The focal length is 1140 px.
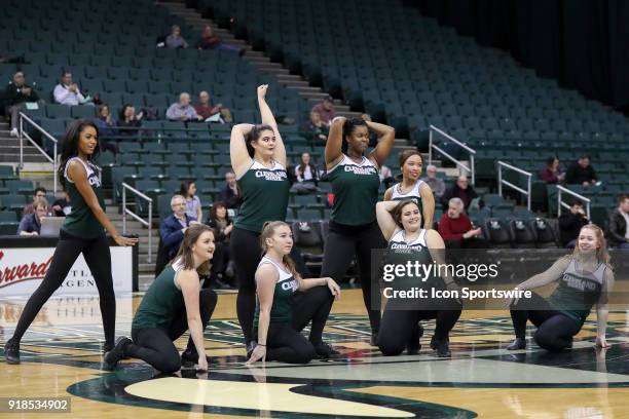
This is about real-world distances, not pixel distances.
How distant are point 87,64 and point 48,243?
708 cm

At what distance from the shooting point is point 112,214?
15391mm

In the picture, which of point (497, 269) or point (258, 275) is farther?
point (497, 269)

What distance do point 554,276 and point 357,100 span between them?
540 inches

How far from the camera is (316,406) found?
17.0ft

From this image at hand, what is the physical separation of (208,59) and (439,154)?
4.68 metres

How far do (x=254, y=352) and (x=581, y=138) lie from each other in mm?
15556

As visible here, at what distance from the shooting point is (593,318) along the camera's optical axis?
10023 mm

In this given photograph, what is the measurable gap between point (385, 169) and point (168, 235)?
4570 mm

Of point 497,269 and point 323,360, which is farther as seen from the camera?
point 497,269

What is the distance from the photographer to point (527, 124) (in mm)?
21453

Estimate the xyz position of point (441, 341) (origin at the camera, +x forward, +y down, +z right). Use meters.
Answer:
(7.15, 0.83, 0.80)

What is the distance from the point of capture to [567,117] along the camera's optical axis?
2242 cm

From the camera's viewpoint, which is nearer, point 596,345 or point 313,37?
point 596,345

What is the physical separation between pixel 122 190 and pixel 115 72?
13.6 ft

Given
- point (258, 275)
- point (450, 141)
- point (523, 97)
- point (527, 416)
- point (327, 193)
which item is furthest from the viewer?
point (523, 97)

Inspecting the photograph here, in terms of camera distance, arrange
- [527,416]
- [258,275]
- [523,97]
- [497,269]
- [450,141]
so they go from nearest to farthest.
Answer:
[527,416] < [258,275] < [497,269] < [450,141] < [523,97]

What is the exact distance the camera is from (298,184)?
1609cm

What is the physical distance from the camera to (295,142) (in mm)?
17469

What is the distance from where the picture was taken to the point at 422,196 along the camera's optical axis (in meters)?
7.52

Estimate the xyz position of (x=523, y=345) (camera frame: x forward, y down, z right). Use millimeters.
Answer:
(7480, 895, 1375)

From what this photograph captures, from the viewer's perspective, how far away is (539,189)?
18047 millimetres

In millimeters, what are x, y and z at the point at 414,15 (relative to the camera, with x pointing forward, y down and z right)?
(26094, -4443, 2298)
